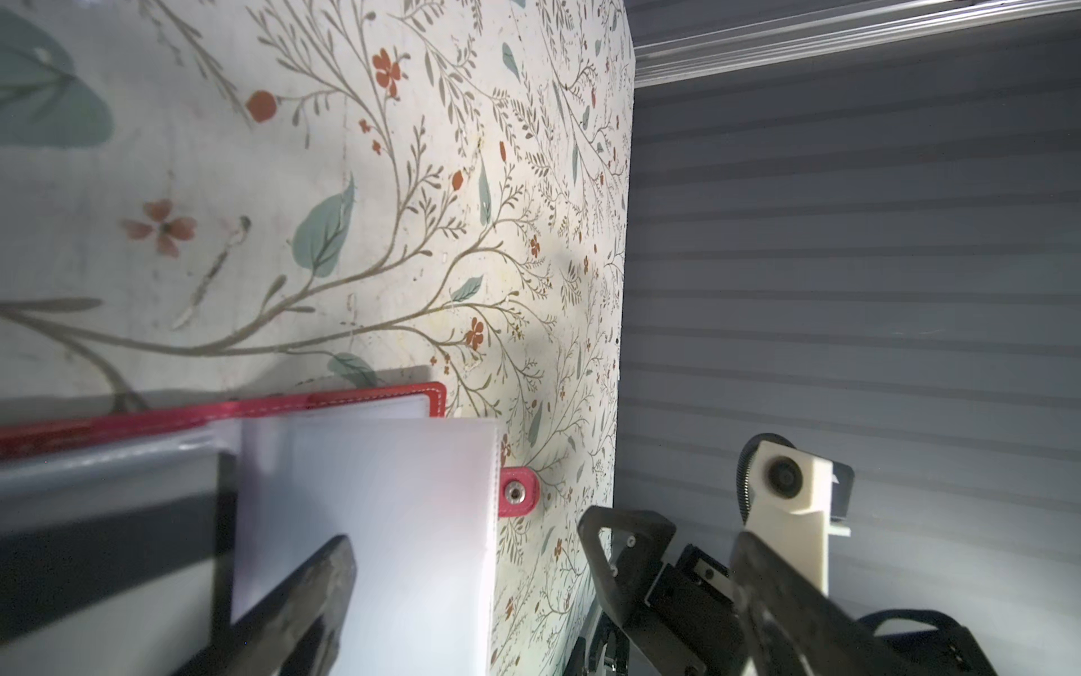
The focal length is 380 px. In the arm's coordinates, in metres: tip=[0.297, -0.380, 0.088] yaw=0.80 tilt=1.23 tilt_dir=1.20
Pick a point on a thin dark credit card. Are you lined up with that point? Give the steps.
Thin dark credit card: at (111, 556)
Spot straight below the gripper: (430, 532)
Error right in the picture ≈ -0.047 m
Error up in the picture ≈ 0.013 m (measured parallel to the ground, though from here the point appears below the landing spot)
Picture right, in the arm's axes = (cos(yaw), sin(yaw)) = (cos(0.80), sin(0.80)) = (0.697, 0.717)
Picture up, in the arm's axes = (-sin(yaw), cos(yaw)) = (-0.717, 0.697)
Move = error right × picture right + error up × picture up = -0.047 × (0.697, 0.717) + 0.013 × (-0.717, 0.697) = (-0.042, -0.025) m
Target = tip + move = (0.297, -0.380) + (-0.042, -0.025) = (0.255, -0.405) m
Distance to move = √((-0.042)² + (-0.025)²) = 0.049 m
Lined up (within 0.02 m)? 0.049 ≥ 0.02, so no
